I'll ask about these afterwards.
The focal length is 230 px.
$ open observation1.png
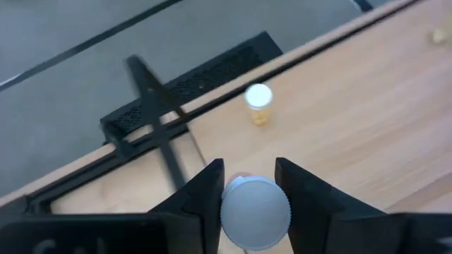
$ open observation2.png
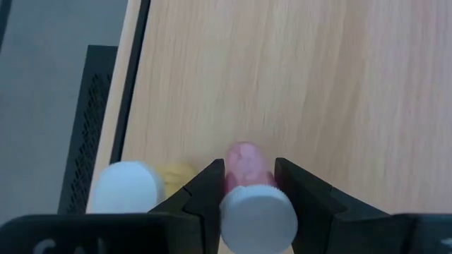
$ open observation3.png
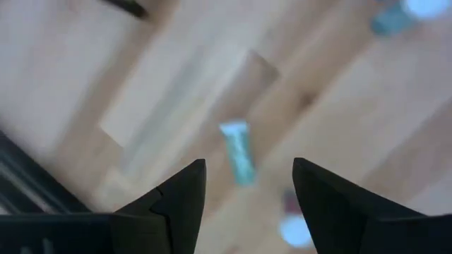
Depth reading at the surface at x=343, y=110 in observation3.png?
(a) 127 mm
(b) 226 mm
b

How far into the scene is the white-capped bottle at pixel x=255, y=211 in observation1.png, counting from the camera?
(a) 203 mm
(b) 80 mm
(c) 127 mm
b

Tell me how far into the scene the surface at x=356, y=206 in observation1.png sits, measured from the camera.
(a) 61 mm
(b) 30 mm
a

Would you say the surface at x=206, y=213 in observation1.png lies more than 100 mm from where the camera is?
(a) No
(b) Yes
a

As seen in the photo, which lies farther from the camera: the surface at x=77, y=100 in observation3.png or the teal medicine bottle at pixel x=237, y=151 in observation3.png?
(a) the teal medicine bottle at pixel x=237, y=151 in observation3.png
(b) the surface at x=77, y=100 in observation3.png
b

